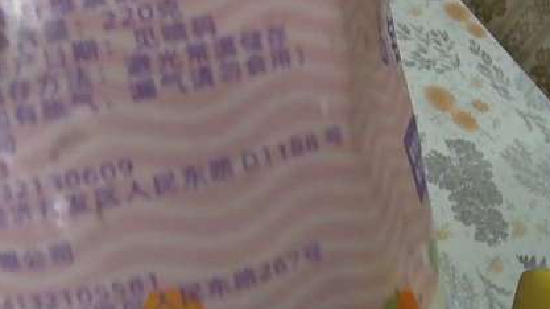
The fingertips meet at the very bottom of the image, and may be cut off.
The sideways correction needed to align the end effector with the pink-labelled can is 11 mm left.
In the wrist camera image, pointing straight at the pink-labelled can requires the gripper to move up.
